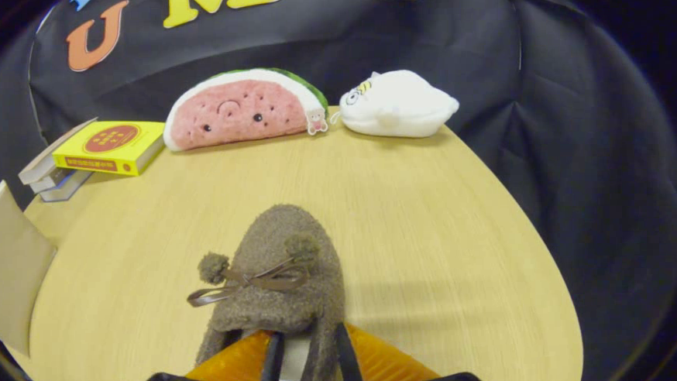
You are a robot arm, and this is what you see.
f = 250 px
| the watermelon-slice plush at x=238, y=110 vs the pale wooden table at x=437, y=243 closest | the pale wooden table |
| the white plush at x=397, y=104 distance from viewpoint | 14 in |
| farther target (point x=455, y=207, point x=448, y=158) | point x=448, y=158 |
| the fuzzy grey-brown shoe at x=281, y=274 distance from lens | 5 in |
